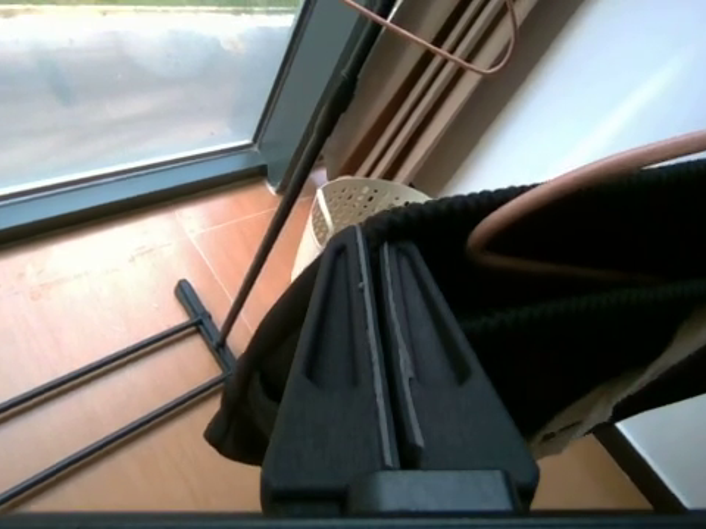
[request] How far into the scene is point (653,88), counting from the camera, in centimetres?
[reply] 122.3 centimetres
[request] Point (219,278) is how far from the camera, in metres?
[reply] 1.305 metres
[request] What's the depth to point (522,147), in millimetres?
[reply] 1476 millimetres
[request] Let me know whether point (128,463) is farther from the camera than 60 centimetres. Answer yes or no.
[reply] yes
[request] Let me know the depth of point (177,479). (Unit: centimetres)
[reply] 98.6 centimetres
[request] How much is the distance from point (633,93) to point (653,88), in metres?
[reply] 0.045 metres
